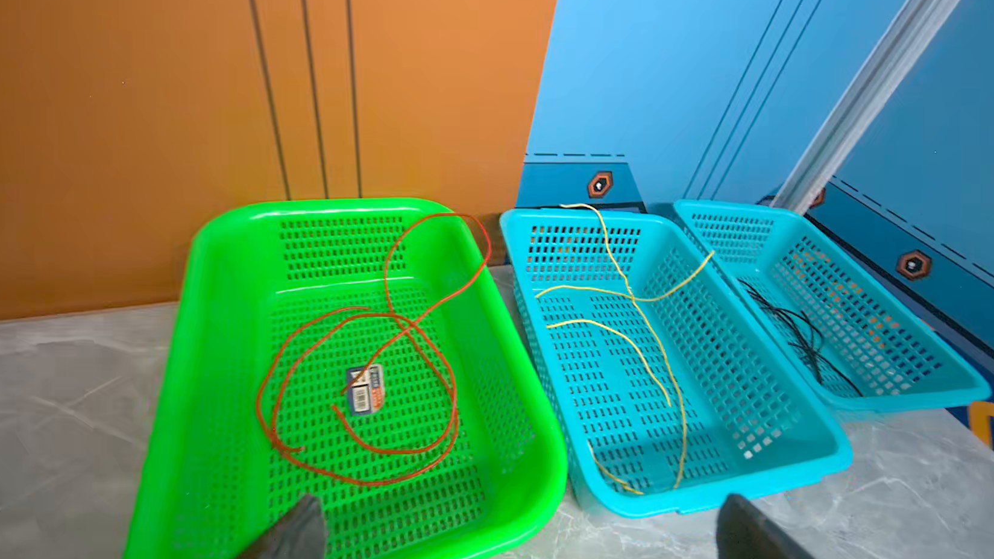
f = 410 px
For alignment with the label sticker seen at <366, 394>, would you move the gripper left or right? Left!
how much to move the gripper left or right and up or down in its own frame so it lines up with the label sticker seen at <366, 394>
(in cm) Go 15.9 centimeters left and 18.3 centimeters down.
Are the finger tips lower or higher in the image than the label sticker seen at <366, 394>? The finger tips are lower in the image.
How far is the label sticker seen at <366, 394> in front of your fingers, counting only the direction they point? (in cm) Roughly 25.5 centimeters ahead of the tips.
